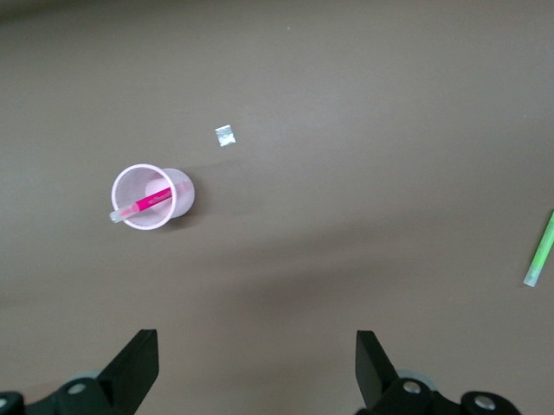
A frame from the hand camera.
Input: How far off is the small pale scrap near [225, 135] from pixel [382, 149]? (in meters) Digits only.
Output: 0.248
Input: How far off is pixel [171, 342] from pixel [65, 103]? (in meters) Digits only.
Output: 0.436
Input: How far off is pixel [5, 178] from pixel [86, 229]? (in meters) Digits only.
Output: 0.159
Input: How far off is pixel [222, 374] from pixel [418, 92]? (in meters) Digits only.
Output: 0.570
Input: Report the depth value at the small pale scrap near [225, 135]. (in meters) Digits only.
Output: 0.532
Input: Less than 1.3 m between the lens and pixel [65, 103]?
Output: yes
Input: Is pixel [171, 342] at less than 0.3 m from the camera?
Output: no
Input: Is distance camera to pixel [418, 92] smaller than 1.1 m?
Output: yes
